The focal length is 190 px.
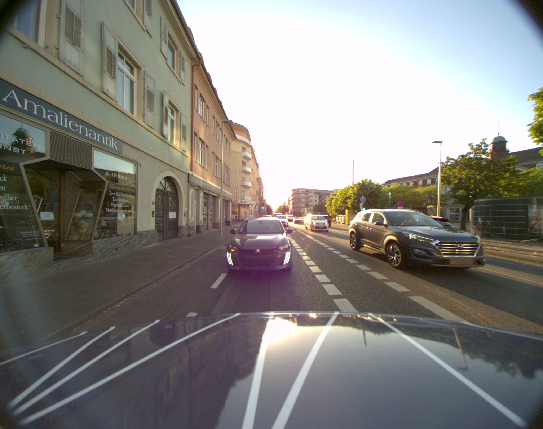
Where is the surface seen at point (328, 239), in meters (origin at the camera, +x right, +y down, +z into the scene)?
(3.58, 1.44, 12.29)

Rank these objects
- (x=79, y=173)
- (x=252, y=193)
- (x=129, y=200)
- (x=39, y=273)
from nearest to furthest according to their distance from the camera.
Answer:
(x=39, y=273) < (x=79, y=173) < (x=129, y=200) < (x=252, y=193)

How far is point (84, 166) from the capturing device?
5.24 m

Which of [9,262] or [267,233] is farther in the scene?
[267,233]

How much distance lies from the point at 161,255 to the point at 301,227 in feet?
57.2

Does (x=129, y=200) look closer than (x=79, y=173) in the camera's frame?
No

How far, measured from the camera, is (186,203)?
1142 cm

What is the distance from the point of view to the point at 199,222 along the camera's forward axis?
13278 millimetres

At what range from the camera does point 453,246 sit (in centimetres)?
426

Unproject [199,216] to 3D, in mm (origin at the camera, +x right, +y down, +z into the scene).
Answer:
(-5113, 16, 13258)

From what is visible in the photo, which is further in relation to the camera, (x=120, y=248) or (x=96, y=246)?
(x=120, y=248)

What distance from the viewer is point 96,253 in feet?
18.0

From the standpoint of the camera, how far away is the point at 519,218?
11.5 m

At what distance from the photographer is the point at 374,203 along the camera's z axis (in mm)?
28387

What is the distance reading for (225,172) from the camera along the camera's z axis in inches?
802

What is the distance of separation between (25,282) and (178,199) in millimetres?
7302

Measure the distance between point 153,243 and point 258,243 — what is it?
18.9 feet

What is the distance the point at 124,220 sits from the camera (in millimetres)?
7073

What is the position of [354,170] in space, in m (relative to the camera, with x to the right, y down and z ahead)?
(13.72, -7.63, 31.87)

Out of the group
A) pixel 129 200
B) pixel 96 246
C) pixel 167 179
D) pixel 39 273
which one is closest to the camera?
pixel 39 273

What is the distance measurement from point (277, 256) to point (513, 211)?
16436 millimetres

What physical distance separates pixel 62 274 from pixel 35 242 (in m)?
0.97

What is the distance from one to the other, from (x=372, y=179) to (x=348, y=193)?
13.6 ft
